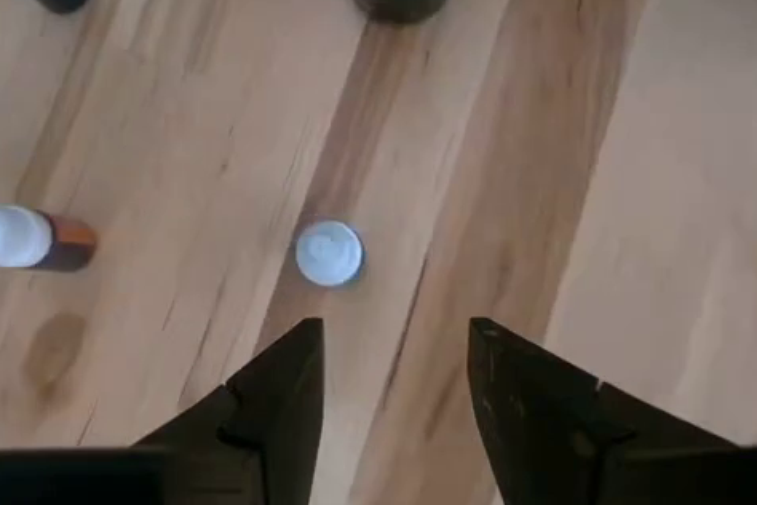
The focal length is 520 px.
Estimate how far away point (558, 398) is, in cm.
6.9
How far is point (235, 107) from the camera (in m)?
0.179
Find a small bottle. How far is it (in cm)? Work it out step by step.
Location: (15, 237)
Edge pixels: (17, 267), (24, 208)
Span in pixels = √((24 − 17)² + (267 − 208)²) = 59 px
True span ≈ 1.7 cm
Depth = focal length × true span ÷ span in pixels = 520 × 1.7 ÷ 59 = 15.0 cm
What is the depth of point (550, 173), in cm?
17.0
